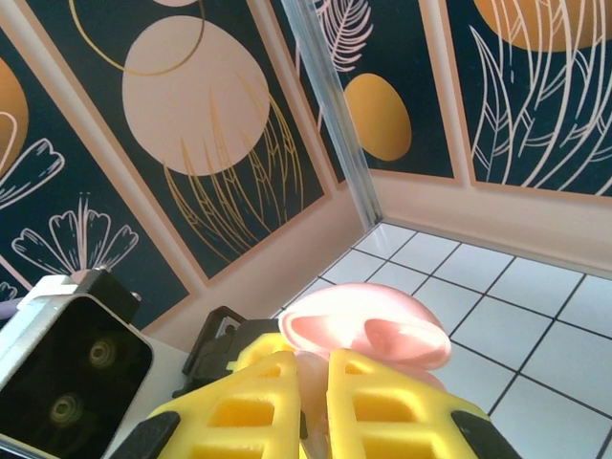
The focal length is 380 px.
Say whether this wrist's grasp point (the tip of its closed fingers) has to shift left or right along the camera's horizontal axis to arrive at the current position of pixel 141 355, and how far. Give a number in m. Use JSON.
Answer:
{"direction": "left", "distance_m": 0.064}

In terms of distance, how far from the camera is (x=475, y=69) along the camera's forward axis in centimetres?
52.9

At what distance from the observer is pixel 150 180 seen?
0.618 meters

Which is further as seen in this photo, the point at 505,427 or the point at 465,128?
the point at 465,128

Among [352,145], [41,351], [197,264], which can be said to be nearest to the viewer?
[41,351]

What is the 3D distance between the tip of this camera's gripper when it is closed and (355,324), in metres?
0.019

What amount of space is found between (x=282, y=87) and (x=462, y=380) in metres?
0.579

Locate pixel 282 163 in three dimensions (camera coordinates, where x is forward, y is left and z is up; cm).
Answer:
(75.8, 4.6, 13.9)

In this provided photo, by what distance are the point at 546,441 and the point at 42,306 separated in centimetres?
48.0

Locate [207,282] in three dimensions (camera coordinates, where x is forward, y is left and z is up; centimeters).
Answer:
(71.3, 18.6, -9.3)

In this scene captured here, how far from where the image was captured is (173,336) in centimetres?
69.1

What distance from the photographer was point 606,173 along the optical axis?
1.575 feet

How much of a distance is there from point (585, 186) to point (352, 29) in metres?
0.441

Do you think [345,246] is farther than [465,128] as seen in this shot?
Yes

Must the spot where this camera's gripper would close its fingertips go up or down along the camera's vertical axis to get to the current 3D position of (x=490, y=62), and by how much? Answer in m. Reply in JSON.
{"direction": "up", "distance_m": 0.267}

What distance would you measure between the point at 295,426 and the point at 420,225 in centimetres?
77.8

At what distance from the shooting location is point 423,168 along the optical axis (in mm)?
720

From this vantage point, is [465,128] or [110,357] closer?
[110,357]

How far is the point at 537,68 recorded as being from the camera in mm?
469

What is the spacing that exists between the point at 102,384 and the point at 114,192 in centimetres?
53.1

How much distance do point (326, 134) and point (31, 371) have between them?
0.747 metres

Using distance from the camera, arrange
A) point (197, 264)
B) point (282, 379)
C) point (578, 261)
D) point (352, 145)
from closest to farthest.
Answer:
point (282, 379), point (578, 261), point (197, 264), point (352, 145)

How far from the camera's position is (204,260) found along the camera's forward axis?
70.1cm

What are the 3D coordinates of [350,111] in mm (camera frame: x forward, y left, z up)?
(779, -92, 252)

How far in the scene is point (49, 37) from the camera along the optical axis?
501mm

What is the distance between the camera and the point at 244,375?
0.078 metres

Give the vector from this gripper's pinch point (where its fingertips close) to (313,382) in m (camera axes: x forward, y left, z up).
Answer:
(-0.001, 0.000, -0.002)
